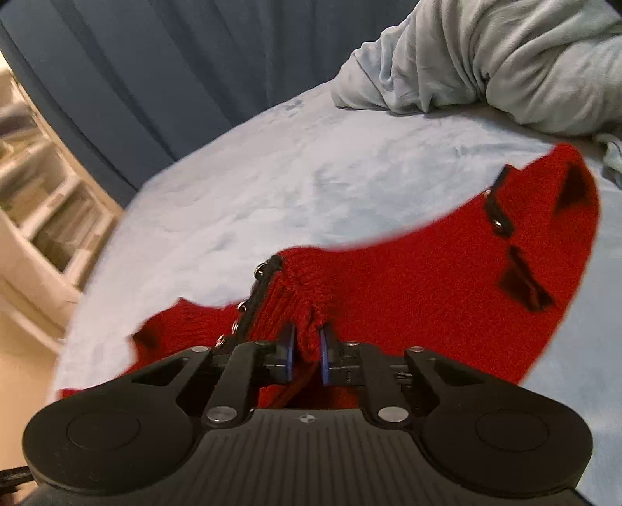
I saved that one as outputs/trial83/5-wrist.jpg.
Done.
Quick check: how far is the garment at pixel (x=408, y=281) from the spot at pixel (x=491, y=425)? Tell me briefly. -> Roughly 174 mm.
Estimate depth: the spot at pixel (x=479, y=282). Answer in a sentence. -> That's 188 mm.
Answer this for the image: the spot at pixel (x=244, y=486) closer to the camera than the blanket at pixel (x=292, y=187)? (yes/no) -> yes
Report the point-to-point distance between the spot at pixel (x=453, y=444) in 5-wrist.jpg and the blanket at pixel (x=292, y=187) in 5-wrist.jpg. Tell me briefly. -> Looks like 471 mm.
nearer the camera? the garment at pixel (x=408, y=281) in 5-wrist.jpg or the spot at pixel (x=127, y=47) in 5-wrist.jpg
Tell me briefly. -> The garment at pixel (x=408, y=281) in 5-wrist.jpg, it seems.
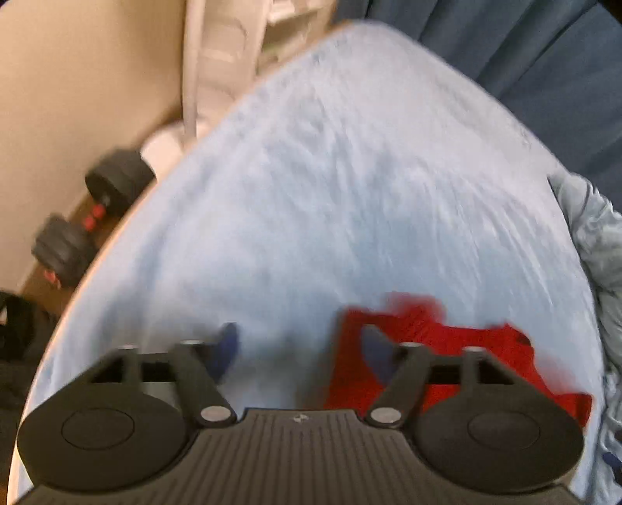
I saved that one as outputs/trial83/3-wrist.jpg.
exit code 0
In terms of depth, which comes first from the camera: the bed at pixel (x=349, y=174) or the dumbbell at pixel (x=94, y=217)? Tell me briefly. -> Going with the bed.
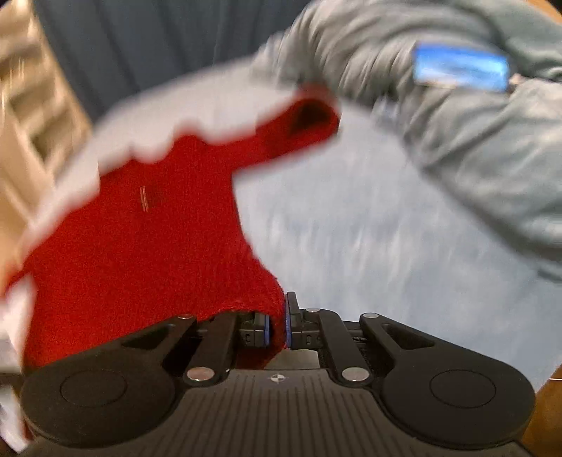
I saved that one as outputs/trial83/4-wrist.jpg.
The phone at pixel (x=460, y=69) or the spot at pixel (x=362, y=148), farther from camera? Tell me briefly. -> The spot at pixel (x=362, y=148).
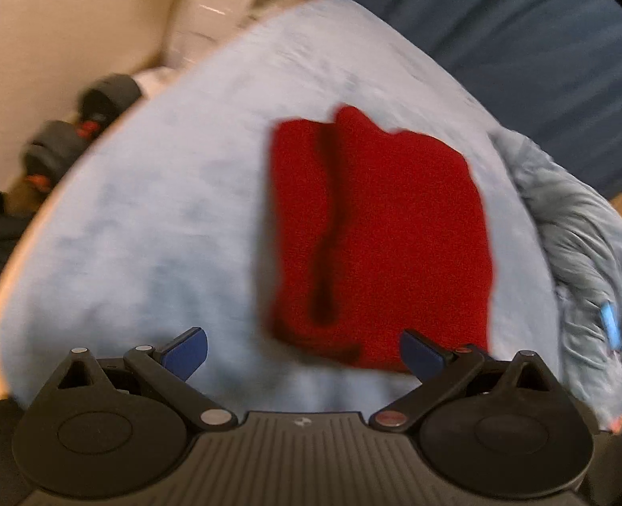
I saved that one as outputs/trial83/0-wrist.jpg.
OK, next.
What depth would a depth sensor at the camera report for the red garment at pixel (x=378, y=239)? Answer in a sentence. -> It's roughly 231 mm from the lens.
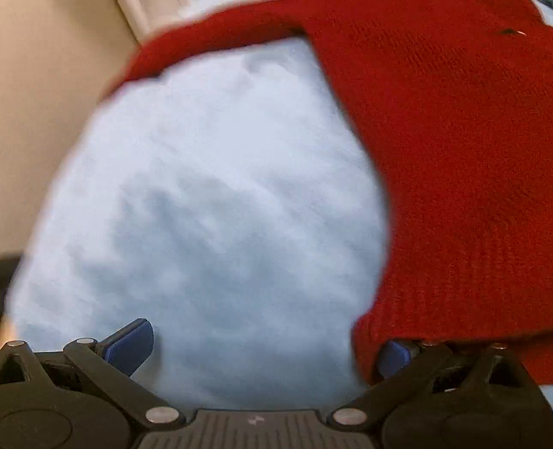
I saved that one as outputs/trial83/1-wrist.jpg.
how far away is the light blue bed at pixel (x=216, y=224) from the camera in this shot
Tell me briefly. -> Roughly 159 mm.
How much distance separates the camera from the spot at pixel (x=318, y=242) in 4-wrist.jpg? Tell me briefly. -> Approximately 317 mm.
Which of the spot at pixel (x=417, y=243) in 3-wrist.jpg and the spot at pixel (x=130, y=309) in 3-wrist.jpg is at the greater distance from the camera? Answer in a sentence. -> The spot at pixel (x=417, y=243) in 3-wrist.jpg is farther.
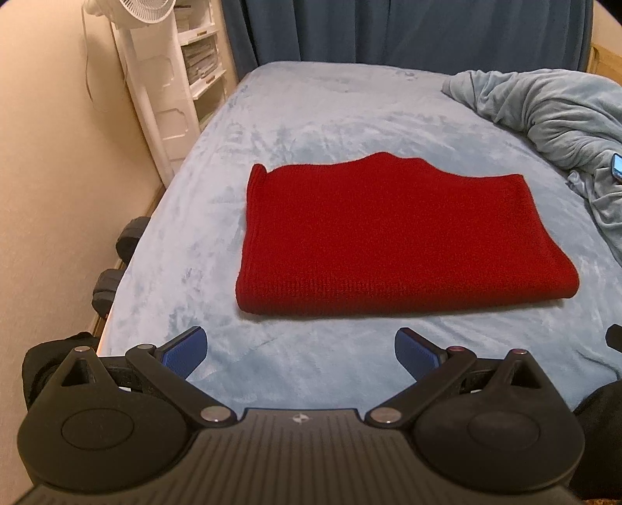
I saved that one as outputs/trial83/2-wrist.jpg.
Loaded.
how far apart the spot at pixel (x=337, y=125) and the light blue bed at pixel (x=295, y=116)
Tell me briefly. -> Somewhere around 126 mm.
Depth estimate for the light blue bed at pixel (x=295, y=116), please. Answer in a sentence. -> It's 731 mm away.
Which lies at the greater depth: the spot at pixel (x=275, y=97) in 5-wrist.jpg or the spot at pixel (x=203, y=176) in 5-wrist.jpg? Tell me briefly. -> The spot at pixel (x=275, y=97) in 5-wrist.jpg.
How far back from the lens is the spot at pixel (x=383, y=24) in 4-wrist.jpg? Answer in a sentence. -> The spot at pixel (x=383, y=24) in 4-wrist.jpg sits about 354 mm away.
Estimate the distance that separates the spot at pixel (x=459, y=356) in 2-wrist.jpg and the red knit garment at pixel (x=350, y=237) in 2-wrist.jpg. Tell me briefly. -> Close to 283 mm.
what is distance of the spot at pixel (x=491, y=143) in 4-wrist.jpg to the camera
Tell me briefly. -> 231 mm.
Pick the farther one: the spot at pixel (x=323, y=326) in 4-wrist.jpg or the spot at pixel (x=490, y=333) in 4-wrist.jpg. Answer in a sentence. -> That would be the spot at pixel (x=490, y=333) in 4-wrist.jpg.
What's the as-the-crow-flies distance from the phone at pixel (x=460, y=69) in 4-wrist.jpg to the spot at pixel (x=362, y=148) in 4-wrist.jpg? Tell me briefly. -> 227 mm or so.
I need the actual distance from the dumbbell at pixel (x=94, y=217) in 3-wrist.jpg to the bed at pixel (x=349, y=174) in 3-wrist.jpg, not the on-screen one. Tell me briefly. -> About 625 mm.
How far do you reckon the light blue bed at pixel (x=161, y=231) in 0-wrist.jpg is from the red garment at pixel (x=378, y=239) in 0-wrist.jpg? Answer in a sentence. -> It's about 174 mm.
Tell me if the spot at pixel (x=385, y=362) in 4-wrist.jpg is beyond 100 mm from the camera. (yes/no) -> no
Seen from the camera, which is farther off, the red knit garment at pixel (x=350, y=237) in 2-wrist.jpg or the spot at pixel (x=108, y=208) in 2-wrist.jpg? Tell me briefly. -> Farther: the spot at pixel (x=108, y=208) in 2-wrist.jpg
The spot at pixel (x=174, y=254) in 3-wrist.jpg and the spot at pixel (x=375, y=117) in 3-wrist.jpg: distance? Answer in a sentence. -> The distance is about 394 mm.
